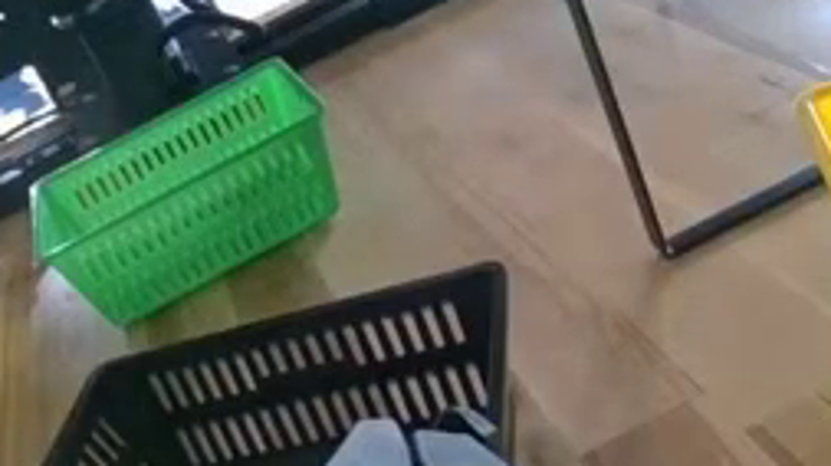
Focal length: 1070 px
Tell me how far it is between the green basket at <205, 185> and the black basket at <205, 428>. 15.7 cm
Set the gripper width for the green basket at <205, 185>: how wide is it? 14.2 cm
Out of the black basket at <205, 428> and the green basket at <205, 185>, which one is the farther away? the green basket
